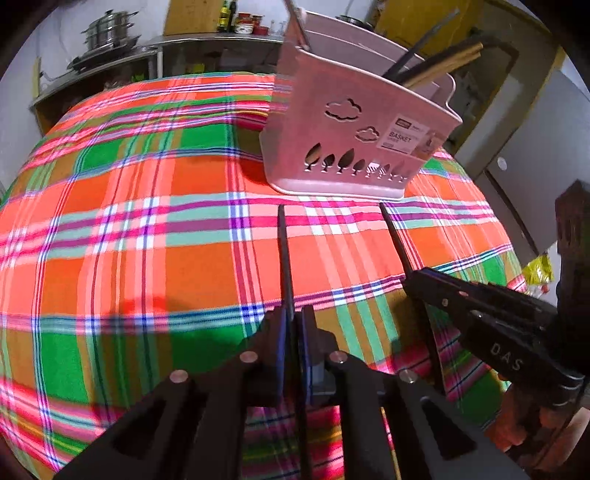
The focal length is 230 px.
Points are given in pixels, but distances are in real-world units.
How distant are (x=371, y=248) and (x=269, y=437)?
0.143 meters

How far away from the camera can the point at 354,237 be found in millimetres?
165

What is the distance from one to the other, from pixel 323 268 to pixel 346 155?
8.6 cm

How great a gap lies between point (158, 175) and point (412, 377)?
7.81 inches

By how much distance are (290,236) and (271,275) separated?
32 mm

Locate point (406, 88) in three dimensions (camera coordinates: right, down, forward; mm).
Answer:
(73, -104, 101)

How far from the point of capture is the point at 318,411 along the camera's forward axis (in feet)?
0.330

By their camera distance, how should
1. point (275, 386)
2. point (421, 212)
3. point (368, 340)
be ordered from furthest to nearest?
1. point (421, 212)
2. point (368, 340)
3. point (275, 386)

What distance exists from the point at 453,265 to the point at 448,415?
179 millimetres

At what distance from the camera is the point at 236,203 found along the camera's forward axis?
0.153 m

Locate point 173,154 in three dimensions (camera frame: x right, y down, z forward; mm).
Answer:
(-100, -84, 161)

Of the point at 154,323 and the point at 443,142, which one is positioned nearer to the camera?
the point at 154,323

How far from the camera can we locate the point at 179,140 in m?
0.172

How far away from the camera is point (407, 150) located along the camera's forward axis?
0.152m

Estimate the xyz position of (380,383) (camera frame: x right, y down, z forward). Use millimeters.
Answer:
(31, 45, 66)

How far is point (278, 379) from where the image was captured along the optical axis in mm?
70

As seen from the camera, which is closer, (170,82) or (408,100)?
(408,100)

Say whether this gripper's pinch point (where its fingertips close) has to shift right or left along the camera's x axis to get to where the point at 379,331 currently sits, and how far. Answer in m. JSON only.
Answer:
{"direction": "right", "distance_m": 0.057}

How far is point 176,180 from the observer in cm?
14.9

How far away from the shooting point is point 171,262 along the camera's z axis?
122mm

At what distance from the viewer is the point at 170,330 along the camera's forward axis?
105 mm

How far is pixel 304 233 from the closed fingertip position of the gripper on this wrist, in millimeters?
56

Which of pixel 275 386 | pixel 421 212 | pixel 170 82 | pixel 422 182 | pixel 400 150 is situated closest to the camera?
pixel 275 386

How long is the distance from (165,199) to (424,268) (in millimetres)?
198

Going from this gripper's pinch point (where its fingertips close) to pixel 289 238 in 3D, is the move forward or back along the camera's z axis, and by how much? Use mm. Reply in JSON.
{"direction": "forward", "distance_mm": 21}

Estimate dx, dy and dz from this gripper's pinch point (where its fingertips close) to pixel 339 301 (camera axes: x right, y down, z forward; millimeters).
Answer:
(30, -5, 6)

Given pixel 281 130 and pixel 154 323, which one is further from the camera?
pixel 281 130
